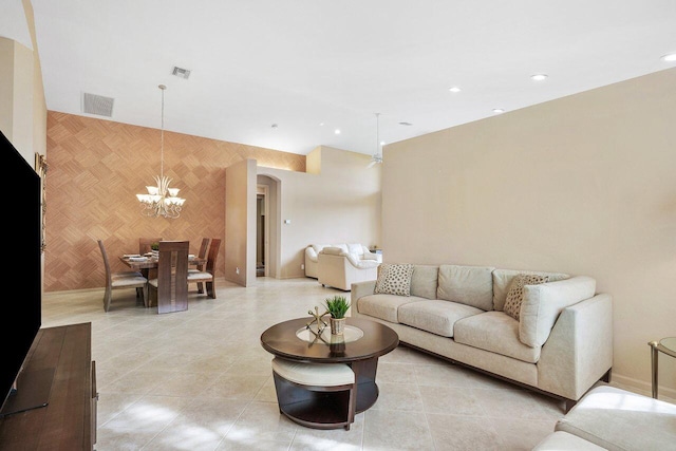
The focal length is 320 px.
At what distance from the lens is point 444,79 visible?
461 cm

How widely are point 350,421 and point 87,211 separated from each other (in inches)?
253

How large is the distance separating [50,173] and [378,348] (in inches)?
261

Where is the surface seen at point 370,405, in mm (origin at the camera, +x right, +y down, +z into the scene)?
(223, 1244, 2229)

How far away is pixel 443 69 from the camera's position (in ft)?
14.1

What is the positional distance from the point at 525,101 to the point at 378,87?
2385 millimetres

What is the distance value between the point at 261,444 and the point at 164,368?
1506mm

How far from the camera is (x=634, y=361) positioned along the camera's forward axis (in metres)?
2.61

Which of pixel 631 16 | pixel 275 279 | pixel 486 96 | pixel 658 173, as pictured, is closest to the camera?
pixel 658 173

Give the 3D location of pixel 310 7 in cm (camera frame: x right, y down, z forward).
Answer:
(-28, -221, 327)

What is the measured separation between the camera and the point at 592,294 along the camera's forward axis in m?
2.68

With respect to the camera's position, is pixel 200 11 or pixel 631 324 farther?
pixel 200 11

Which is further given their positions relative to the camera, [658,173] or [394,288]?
[394,288]

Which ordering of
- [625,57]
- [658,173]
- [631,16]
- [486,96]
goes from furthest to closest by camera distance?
1. [486,96]
2. [625,57]
3. [631,16]
4. [658,173]

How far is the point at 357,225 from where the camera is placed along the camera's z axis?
9.31 meters

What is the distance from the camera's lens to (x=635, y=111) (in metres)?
2.61

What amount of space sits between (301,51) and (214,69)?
1.59 m

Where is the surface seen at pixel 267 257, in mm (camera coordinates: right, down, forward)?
(-1843, 831, 8438)

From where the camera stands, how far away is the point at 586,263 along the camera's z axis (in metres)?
2.85

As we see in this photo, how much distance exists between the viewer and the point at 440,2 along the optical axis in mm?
3074

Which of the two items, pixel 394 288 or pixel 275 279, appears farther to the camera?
pixel 275 279

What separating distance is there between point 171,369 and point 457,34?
4.42 m

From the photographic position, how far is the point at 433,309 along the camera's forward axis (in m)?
3.02
